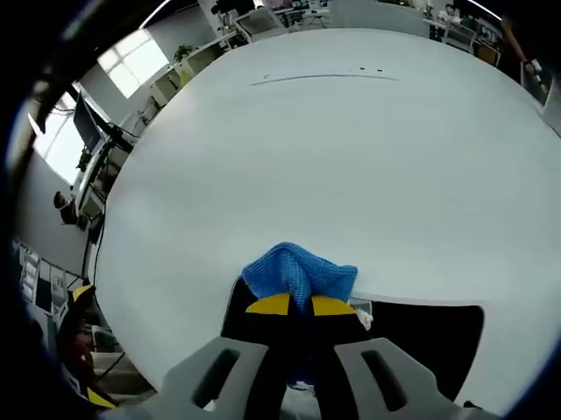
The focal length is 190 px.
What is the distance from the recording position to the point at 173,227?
207 millimetres

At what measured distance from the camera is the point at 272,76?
0.32m

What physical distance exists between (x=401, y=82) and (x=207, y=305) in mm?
430

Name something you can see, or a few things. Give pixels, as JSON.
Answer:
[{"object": "mirror", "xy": [421, 337]}]

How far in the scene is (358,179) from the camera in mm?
165

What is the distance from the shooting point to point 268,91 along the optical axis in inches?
11.34

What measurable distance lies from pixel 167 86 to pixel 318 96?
4.84 meters

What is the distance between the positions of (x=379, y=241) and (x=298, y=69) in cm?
37.8

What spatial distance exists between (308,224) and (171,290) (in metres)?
0.18

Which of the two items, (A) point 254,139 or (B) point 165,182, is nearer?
(A) point 254,139

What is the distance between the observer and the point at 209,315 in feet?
0.48

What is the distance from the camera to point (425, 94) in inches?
7.68

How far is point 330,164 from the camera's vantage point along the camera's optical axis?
18.1 cm

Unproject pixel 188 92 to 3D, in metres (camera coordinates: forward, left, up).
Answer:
(0.483, 0.364, 0.435)

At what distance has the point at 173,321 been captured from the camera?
0.15 meters

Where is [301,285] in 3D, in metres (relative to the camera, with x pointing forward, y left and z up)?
(0.103, -0.007, -0.043)

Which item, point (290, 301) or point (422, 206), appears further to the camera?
point (422, 206)
